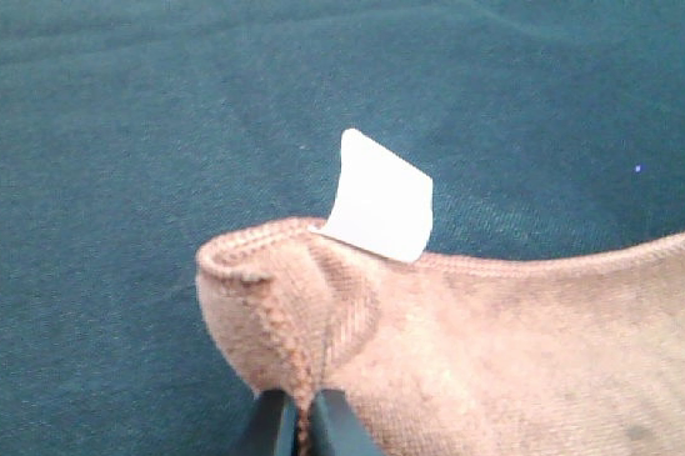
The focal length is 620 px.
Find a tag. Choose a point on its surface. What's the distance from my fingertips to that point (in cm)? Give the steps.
Where the fingertips would meet: pixel (298, 434), depth: about 12.1 cm
Tag: pixel (376, 199), depth: about 28.0 cm
Forward = object depth - fingertip depth = 28.0 - 12.1 = 15.9 cm
Right of the fingertips: about 3.6 cm
Down from the fingertips: about -6.5 cm
Distance = sqrt(forward^2 + right^2 + down^2) = sqrt(15.9^2 + 3.6^2 + (-6.5)^2) = 17.6 cm
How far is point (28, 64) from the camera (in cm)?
36.7
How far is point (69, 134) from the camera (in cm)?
32.1
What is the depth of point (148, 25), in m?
0.396
